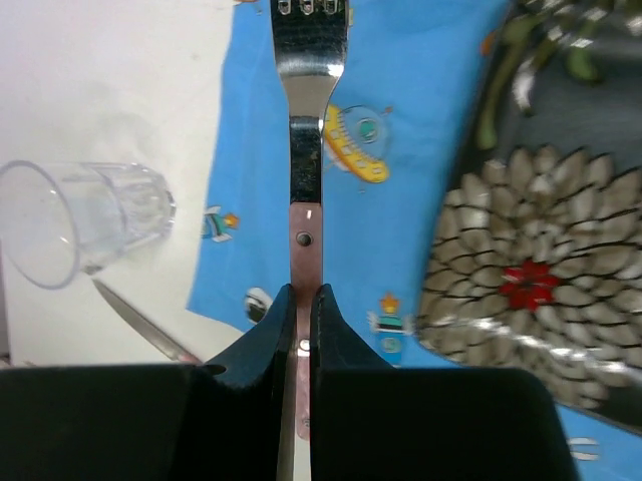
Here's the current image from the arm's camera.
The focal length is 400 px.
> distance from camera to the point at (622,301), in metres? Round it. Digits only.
0.19
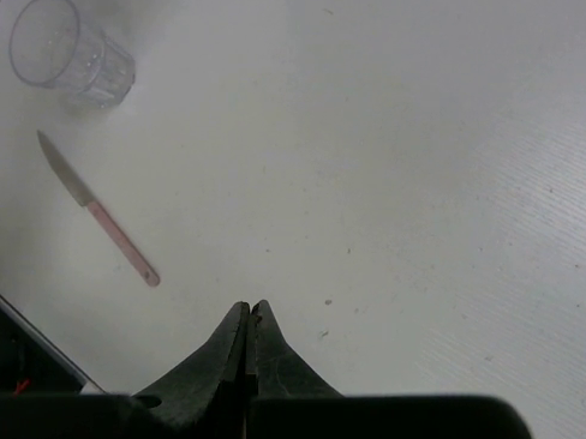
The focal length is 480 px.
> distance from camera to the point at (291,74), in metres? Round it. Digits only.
0.43
